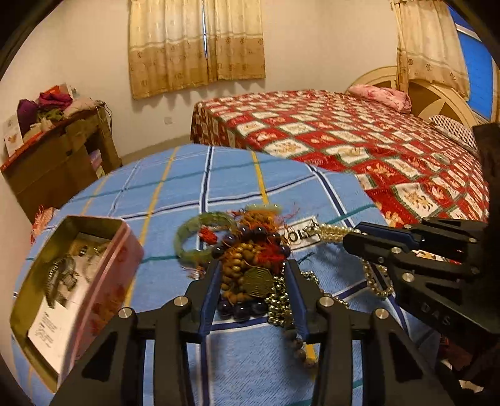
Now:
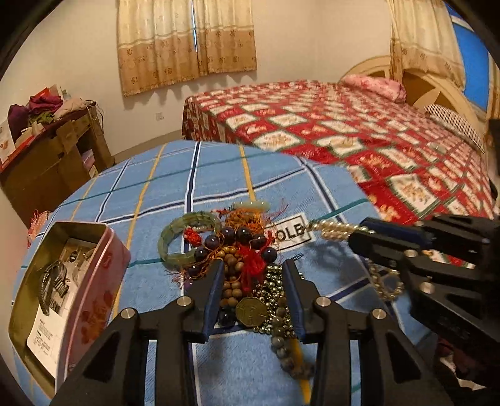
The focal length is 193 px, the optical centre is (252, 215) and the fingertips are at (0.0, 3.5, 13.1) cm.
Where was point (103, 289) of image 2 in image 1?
[116, 283]
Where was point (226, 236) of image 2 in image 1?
[243, 234]
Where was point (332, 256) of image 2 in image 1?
[342, 257]
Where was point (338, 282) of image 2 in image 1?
[346, 282]
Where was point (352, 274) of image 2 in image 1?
[360, 275]
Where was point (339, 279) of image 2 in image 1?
[347, 279]
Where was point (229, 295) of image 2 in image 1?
[246, 289]
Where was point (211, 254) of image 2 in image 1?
[228, 250]
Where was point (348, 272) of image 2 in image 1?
[357, 273]
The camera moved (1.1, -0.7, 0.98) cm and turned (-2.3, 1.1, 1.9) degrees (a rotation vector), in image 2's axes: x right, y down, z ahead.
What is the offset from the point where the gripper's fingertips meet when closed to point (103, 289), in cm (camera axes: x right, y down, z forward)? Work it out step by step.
Match in image 1: (116, 283)
Lens distortion: too large to triangulate
Depth ≈ 12.9 cm
Right of the camera ≈ -13.9 cm
Down from the camera ≈ 7.0 cm
Offset = (right, down, depth) - fingertips = (-13.9, 7.0, 12.9) - (0.0, 3.5, 13.1) = (-13.9, 3.5, -0.2) cm
Between the fingers? no
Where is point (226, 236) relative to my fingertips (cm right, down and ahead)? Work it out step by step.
Match in image 1: (243, 234)
Lens distortion: small
Without the rotation = (243, 234) rotated by (2.3, -1.1, -1.9) degrees = (240, 227)
Shift in x = 240 - 226 = 14 px
Pixels from centre = 240 - 252 = -12 px
Depth = (focal length · move right - pixels from centre · move ahead) / shift = (193 · 1.1 - (-12) · 0.98) / 14 = (212.3 - (-11.76)) / 14 = 224.06 / 14 = 16.0 cm
Right of the camera = (x - centre x) · depth / focal length = (226 - 252) · 16.0 / 193 = -2.2 cm
Down from the camera = (y - centre y) · depth / focal length = (236 - 215) · 16.0 / 193 = 1.7 cm
Offset = (right, down, depth) - fingertips = (-2.2, 1.7, 16.0) - (0.0, 3.5, 13.1) = (-2.2, -1.8, 2.9) cm
Between the fingers? no
